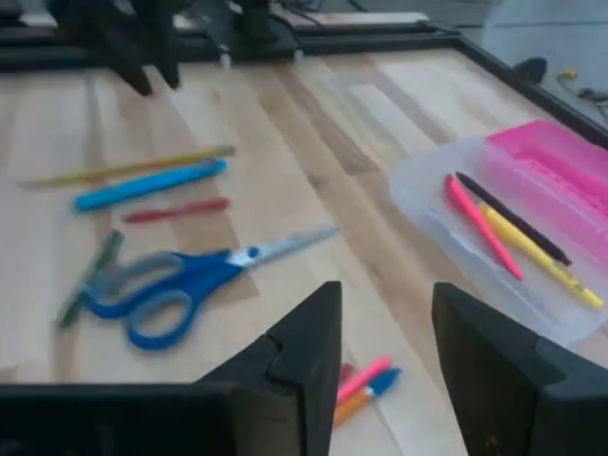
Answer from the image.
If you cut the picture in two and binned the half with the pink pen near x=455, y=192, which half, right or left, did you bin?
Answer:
right
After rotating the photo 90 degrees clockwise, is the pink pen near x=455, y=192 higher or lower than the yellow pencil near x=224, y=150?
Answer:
lower
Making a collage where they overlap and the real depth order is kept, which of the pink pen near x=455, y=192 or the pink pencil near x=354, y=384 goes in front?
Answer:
the pink pencil
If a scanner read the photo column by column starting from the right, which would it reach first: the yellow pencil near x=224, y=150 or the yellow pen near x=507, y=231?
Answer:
the yellow pen
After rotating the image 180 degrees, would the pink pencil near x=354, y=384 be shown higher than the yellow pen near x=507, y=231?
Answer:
yes
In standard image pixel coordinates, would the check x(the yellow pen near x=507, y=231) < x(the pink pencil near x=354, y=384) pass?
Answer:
no
